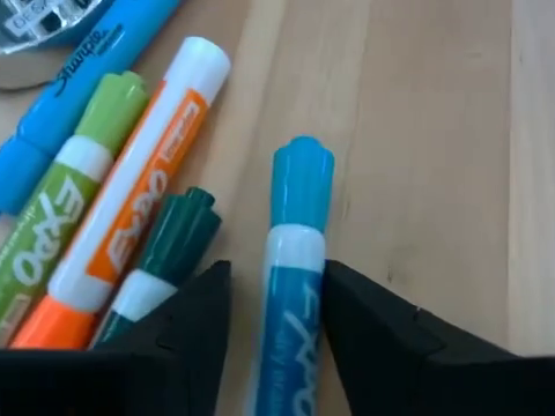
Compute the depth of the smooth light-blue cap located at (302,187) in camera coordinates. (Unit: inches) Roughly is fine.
3
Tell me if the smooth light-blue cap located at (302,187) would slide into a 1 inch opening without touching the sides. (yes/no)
yes
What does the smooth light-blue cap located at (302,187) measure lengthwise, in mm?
22
